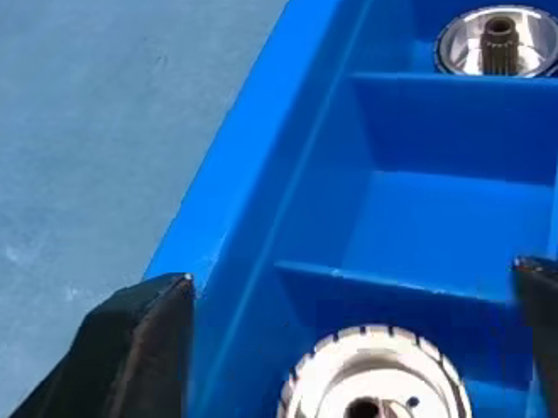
> Compute the norm of the vector from the point at (x=384, y=2) to the point at (x=286, y=34). I need it in inches. Tell me briefly.
Around 2 in.
> The point at (x=286, y=34) is how far from the camera (inches)? Answer in a sentence.
It's roughly 7 in from the lens.
> how far away is the point at (x=227, y=385) from the camera in this shot
I need it in inches. Answer in a sentence.
The depth is 6 in.
> Not the pixel distance, the real one: how far is the point at (x=246, y=268) from the point at (x=234, y=159) (inches)? Answer in a sentence.
I get 1 in.
> How much distance separates the camera from the point at (x=384, y=2) (inches)? Tell me briefly.
8 in or so.
